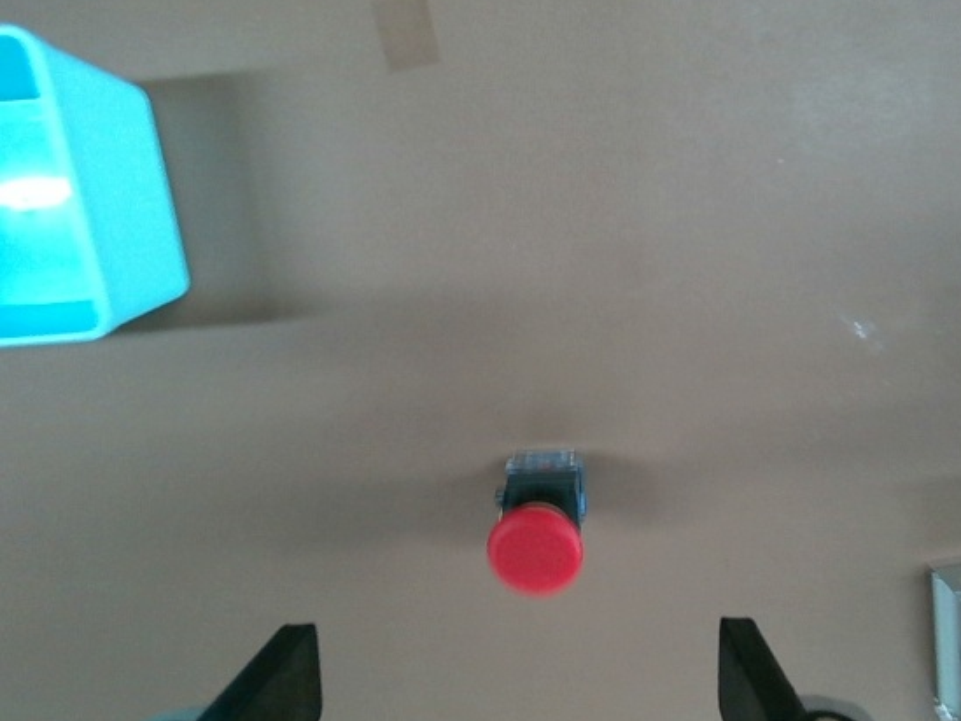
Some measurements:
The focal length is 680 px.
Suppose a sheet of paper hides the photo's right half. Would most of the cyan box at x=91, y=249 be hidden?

no

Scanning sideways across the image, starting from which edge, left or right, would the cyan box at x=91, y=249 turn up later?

right

